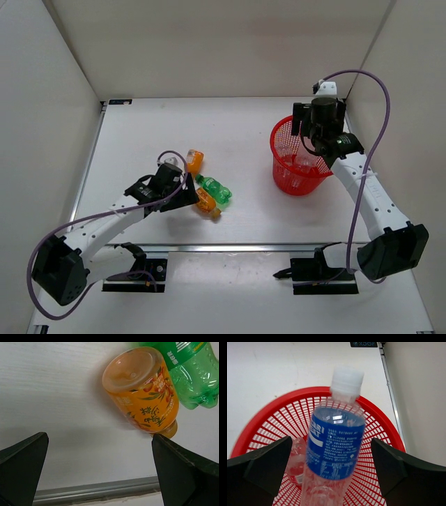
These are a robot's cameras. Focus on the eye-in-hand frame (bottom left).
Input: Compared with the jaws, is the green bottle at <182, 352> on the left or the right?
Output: Right, no doubt.
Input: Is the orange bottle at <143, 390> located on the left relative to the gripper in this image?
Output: no
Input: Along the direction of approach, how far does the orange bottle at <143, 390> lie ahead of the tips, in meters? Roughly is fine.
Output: About 0.04 meters.
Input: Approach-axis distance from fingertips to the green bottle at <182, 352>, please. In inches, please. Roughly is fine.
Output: Estimated 3 inches.
